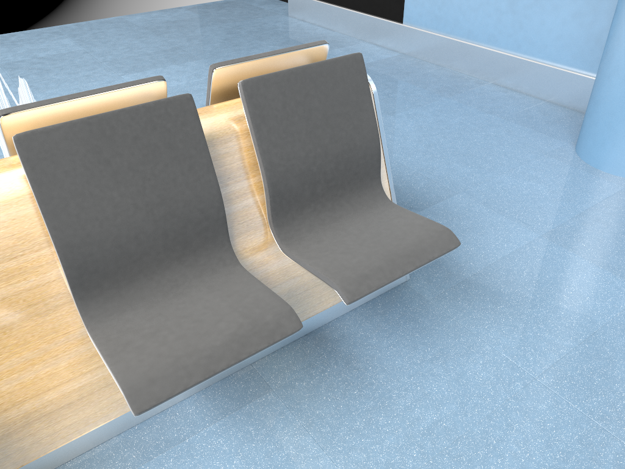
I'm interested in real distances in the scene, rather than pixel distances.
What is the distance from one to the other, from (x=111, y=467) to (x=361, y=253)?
3.21 ft

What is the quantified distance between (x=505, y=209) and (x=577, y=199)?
0.40 metres

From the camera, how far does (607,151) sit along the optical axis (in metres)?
2.96

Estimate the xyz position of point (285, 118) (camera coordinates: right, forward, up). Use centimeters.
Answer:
(-9, 176, 38)

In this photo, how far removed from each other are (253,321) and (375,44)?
4245 mm

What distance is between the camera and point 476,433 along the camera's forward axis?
166cm

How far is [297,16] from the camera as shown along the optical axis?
5.97m

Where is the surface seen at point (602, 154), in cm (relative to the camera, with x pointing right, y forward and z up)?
(160, 300, 44)

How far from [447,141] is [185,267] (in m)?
2.19

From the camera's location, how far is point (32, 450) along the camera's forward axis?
1538 mm

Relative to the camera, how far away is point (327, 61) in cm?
182

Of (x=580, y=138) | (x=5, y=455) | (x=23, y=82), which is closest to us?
(x=5, y=455)

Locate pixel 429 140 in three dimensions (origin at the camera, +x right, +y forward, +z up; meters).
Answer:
(0.73, 3.38, 0.59)

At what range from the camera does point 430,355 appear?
6.29 ft

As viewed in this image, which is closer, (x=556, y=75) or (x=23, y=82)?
(x=23, y=82)

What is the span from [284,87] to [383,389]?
41.1 inches

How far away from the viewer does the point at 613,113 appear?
287 centimetres

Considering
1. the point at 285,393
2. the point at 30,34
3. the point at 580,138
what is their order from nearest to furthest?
1. the point at 285,393
2. the point at 580,138
3. the point at 30,34

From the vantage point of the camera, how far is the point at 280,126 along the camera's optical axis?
5.74 ft

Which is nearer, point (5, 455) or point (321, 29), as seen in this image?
point (5, 455)

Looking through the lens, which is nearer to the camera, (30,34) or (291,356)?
(291,356)

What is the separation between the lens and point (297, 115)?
5.83 feet

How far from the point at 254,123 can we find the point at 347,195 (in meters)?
0.47
